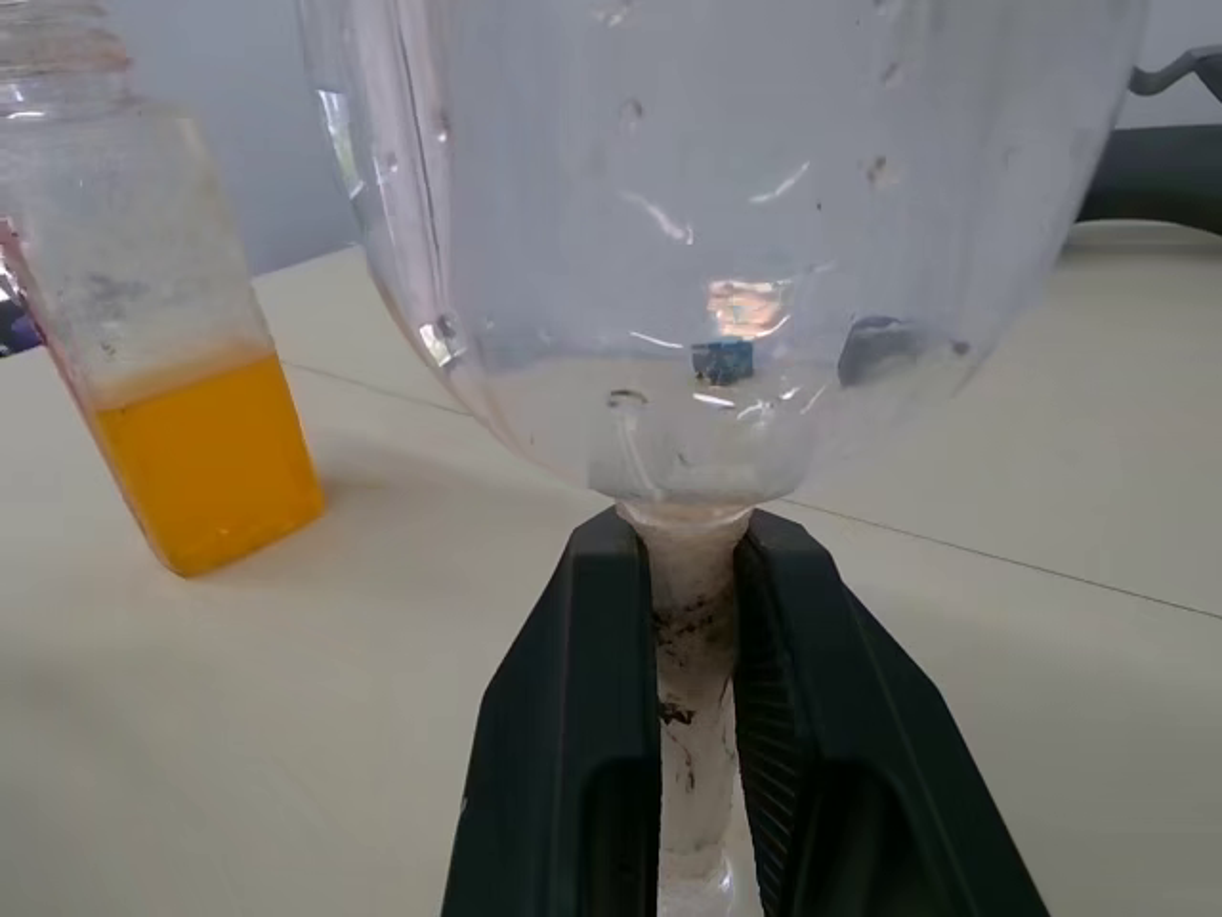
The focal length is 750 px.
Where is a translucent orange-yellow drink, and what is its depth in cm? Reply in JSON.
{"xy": [201, 444], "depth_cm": 23.3}
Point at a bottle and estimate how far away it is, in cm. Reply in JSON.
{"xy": [146, 314], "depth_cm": 21.6}
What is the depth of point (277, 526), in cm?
24.9
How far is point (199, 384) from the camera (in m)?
0.230
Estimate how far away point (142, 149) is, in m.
0.203
